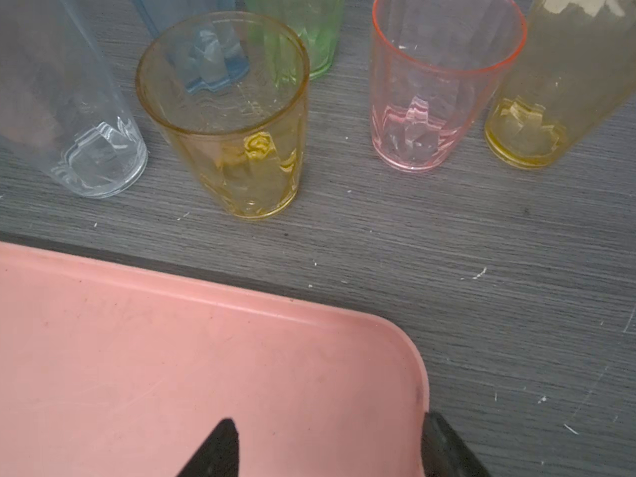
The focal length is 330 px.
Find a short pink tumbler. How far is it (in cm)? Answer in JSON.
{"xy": [419, 73], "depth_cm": 17.2}
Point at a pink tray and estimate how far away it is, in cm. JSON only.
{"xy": [61, 372], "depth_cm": 18.7}
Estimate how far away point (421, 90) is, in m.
0.181
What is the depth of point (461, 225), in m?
0.232
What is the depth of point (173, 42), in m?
0.175
